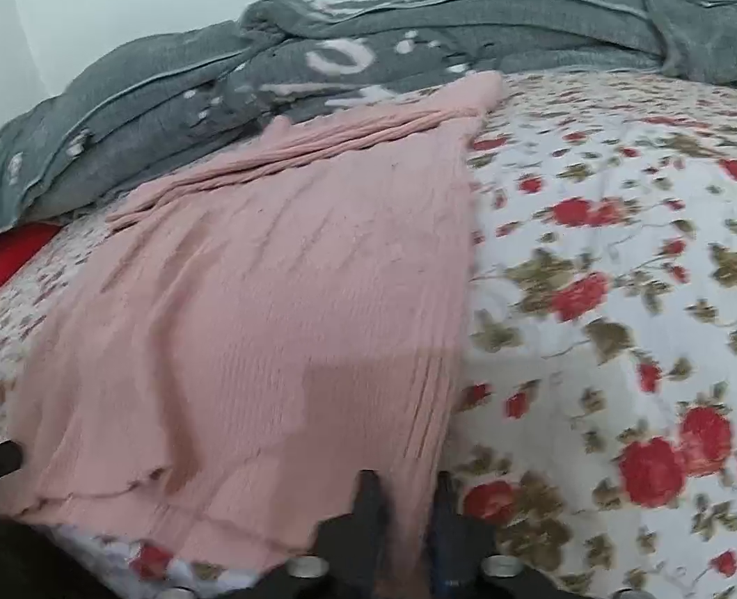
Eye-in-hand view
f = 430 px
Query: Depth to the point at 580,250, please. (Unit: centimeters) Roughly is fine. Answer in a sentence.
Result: Its depth is about 14 centimeters.
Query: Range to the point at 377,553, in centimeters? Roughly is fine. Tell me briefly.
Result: Roughly 8 centimeters from the viewpoint.
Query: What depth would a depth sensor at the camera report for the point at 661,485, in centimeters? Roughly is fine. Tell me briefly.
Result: Around 9 centimeters.
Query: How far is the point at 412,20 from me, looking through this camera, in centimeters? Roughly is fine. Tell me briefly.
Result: Approximately 51 centimeters.
